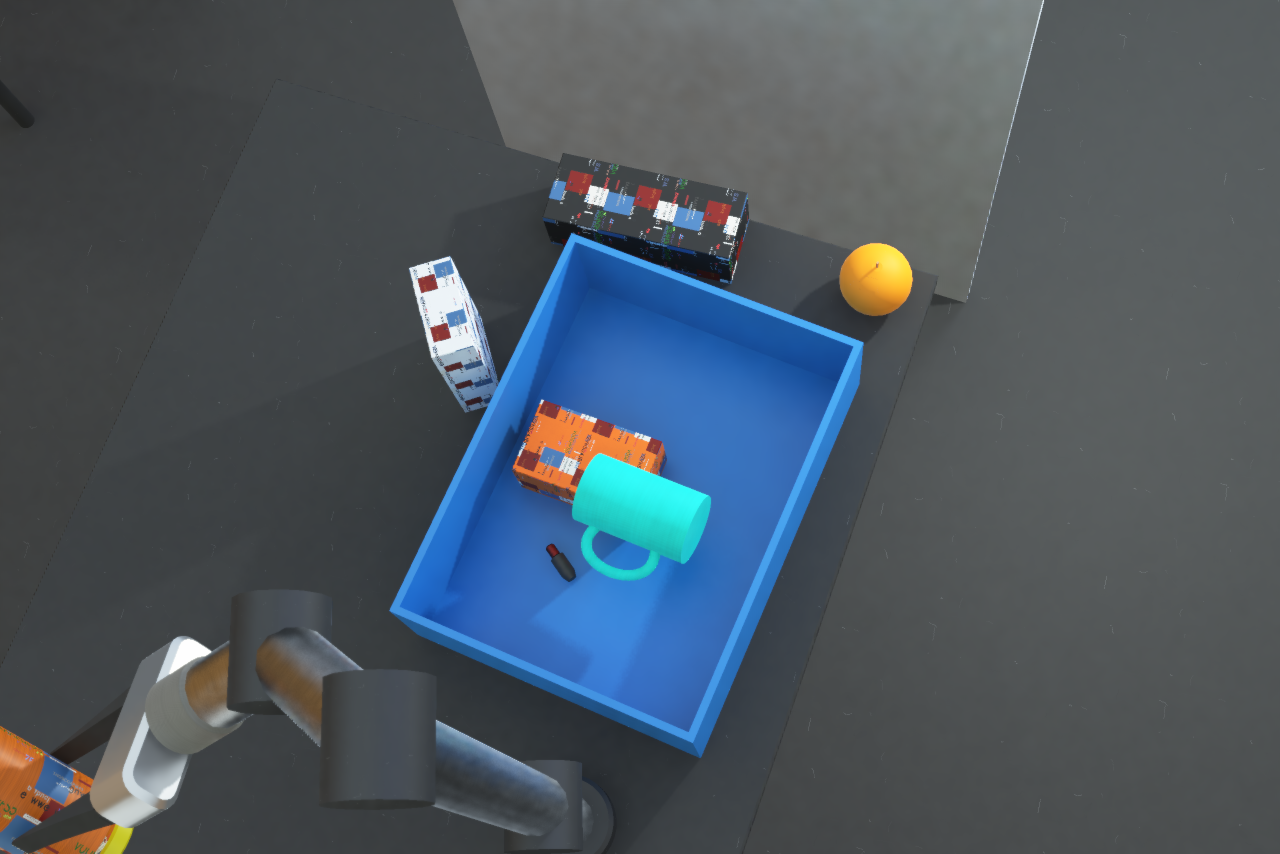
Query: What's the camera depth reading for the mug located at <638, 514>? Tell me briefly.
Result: 151 centimetres from the camera.
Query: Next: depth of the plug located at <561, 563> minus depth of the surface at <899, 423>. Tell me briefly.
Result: -95 centimetres, approximately.
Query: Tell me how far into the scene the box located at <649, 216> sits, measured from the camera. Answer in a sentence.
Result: It's about 167 centimetres away.
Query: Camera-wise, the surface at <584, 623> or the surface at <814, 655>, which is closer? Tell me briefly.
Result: Closer: the surface at <584, 623>
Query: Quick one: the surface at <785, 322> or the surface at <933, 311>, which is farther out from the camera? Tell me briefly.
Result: Looks like the surface at <933, 311>.
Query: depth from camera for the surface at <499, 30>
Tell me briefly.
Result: Roughly 232 centimetres from the viewpoint.
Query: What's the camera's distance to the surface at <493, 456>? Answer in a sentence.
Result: I'd say 162 centimetres.
